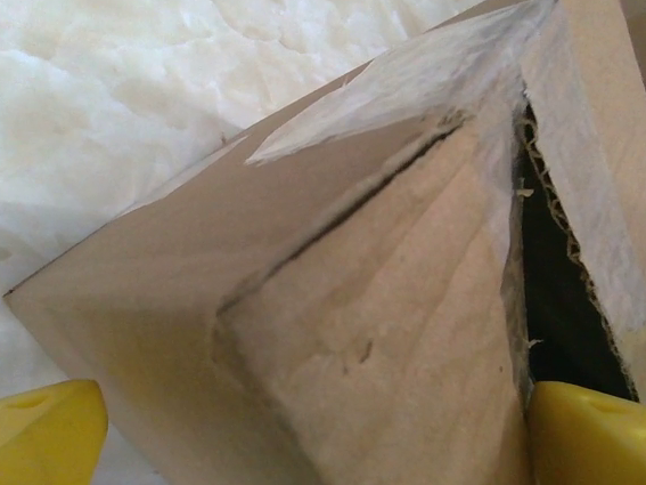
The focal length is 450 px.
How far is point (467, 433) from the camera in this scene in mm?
76

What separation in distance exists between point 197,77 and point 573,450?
8.16 inches

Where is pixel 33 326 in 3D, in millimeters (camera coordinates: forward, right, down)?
(148, -98, 29)

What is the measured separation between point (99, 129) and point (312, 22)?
14.8 cm

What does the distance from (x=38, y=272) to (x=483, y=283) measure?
0.157 meters

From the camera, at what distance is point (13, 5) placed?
166 millimetres

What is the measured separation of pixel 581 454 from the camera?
7.7cm

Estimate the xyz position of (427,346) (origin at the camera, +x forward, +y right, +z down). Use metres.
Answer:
(0.070, 0.016, 0.016)

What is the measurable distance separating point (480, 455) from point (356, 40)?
0.896ft

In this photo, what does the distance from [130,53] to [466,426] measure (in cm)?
19.8

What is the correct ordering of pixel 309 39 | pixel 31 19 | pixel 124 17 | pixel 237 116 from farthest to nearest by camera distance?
pixel 309 39, pixel 237 116, pixel 124 17, pixel 31 19

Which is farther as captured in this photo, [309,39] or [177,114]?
[309,39]

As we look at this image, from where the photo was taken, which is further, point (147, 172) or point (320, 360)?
point (147, 172)

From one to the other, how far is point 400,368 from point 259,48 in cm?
21.9

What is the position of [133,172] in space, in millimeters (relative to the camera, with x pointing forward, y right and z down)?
(191, -82, -30)

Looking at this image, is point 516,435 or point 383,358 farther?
point 516,435

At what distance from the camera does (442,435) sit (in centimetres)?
7.1

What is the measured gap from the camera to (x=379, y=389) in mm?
62

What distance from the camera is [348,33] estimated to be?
0.944ft

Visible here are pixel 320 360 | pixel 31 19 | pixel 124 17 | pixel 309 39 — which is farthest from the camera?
pixel 309 39

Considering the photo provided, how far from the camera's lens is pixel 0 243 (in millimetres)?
157

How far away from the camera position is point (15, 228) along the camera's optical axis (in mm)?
160

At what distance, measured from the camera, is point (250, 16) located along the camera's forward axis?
23.8cm
